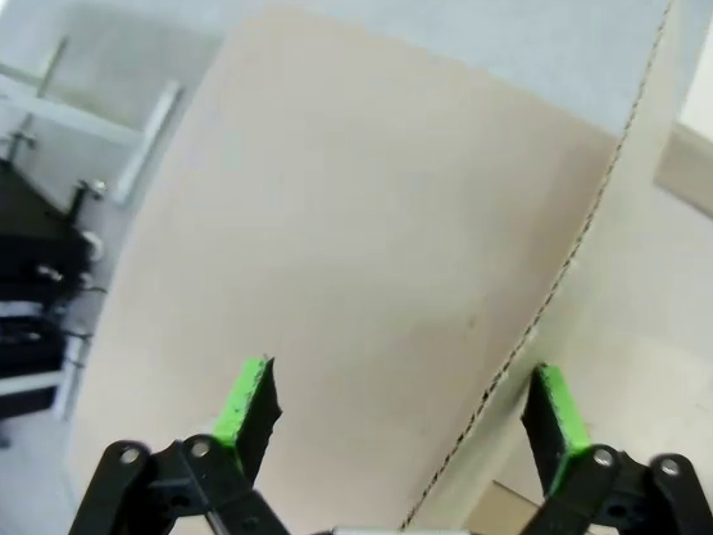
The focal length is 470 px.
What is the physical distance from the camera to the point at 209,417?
1.289ft

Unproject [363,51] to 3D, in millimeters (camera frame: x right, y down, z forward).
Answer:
(5, -177, 356)

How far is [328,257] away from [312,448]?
0.16 metres

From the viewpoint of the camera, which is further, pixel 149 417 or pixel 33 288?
pixel 33 288

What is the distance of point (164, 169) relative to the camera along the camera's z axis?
1.364ft

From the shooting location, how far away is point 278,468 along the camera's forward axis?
0.37 metres

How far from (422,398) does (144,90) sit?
5.169ft

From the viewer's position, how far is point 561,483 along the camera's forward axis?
8.6 centimetres

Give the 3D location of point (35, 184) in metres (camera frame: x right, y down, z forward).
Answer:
(-1.370, -0.347, 1.630)

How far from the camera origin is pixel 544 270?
31.2 centimetres

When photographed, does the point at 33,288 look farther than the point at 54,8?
No

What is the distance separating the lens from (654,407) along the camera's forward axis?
27.4 cm

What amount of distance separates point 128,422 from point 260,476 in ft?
0.52

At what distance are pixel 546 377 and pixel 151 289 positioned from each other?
0.39m

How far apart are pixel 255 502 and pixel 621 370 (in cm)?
29.0

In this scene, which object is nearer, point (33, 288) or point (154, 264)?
point (154, 264)

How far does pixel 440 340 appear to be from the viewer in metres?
0.33

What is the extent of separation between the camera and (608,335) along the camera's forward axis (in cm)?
28.9

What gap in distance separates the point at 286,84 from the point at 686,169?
316 millimetres

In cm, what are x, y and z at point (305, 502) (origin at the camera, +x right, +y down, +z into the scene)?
(-4.4, 20.1, 36.3)

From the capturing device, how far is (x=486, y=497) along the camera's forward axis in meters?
0.29

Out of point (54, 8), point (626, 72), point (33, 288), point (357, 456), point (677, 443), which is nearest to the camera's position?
point (677, 443)

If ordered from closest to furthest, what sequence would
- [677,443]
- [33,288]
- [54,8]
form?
[677,443] → [33,288] → [54,8]
